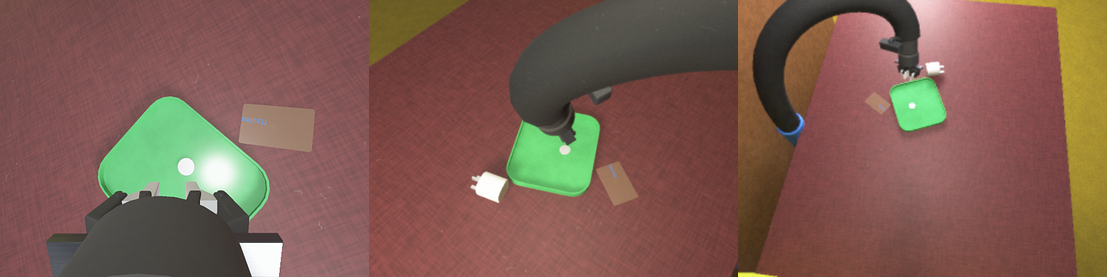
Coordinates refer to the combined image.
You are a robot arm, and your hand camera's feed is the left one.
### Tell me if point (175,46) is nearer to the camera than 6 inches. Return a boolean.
false

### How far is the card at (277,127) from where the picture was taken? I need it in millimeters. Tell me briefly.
From the viewpoint of this photo, the card at (277,127) is 249 millimeters away.

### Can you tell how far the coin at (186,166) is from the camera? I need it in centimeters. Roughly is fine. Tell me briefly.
The estimated depth of the coin at (186,166) from the camera is 26 centimeters.

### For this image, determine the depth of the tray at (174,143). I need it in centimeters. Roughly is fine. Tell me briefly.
The tray at (174,143) is at a depth of 27 centimeters.

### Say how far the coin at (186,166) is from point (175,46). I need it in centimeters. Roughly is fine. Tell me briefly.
The segment joining the coin at (186,166) and point (175,46) has a length of 19 centimeters.

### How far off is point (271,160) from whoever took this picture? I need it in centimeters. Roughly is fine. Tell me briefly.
Looking through the camera, point (271,160) is about 24 centimeters away.

